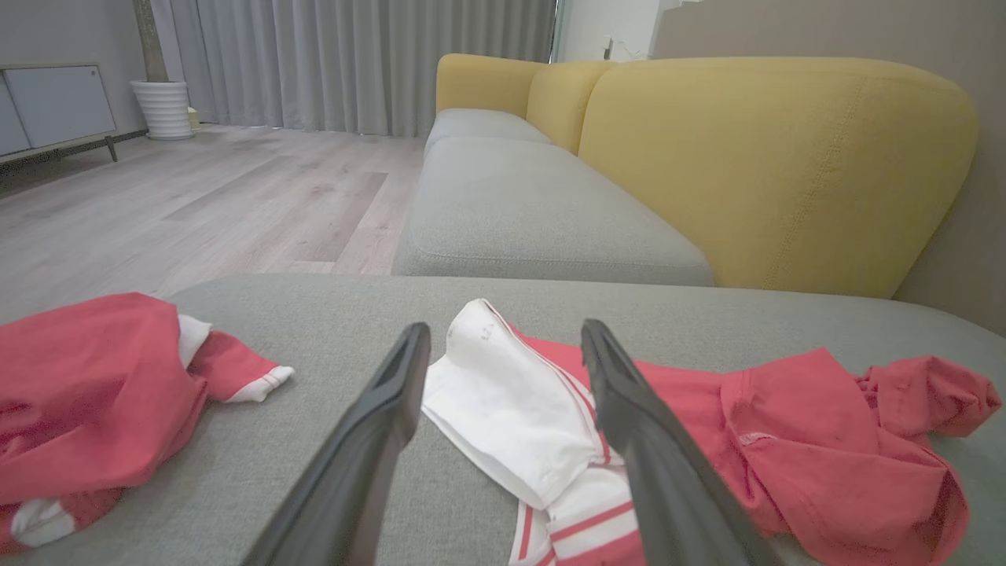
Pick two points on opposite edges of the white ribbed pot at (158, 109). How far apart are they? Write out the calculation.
Real span ≈ 27.7 cm
Edge pixels: (143, 112), (187, 105)
Span in the image = √((187 − 143)² + (112 − 105)²) = 45 px
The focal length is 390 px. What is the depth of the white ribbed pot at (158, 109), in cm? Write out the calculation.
Distance = focal length × real span / span in the image = 390 × 27.7 / 45 = 240.1 cm
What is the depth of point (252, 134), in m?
2.98
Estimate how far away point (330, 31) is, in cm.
304.0
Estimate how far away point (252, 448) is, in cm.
22.8
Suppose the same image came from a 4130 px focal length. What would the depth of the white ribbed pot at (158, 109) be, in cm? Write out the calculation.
Distance = focal length × real span / span in the image = 4130 × 27.7 / 45 = 2542.2 cm
